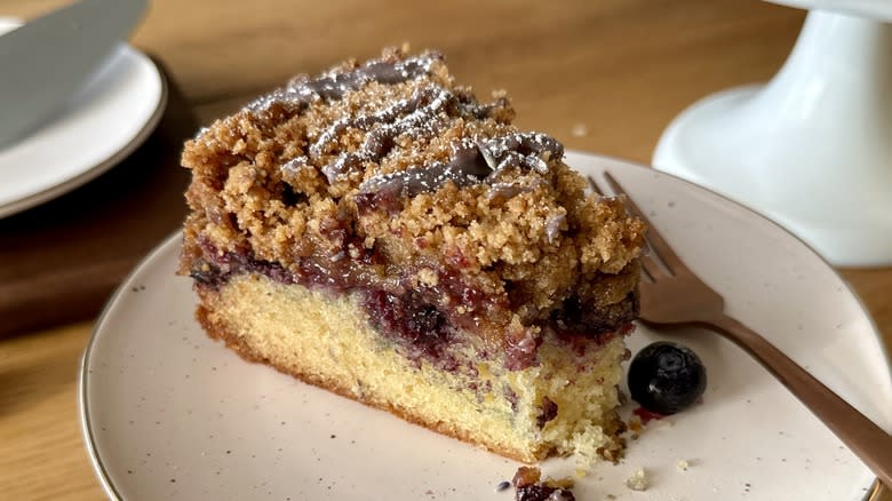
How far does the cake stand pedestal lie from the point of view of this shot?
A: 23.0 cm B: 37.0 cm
B
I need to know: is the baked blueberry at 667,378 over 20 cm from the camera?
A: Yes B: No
A
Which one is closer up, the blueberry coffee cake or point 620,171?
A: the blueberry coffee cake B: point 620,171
A
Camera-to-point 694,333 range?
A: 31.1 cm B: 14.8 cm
A
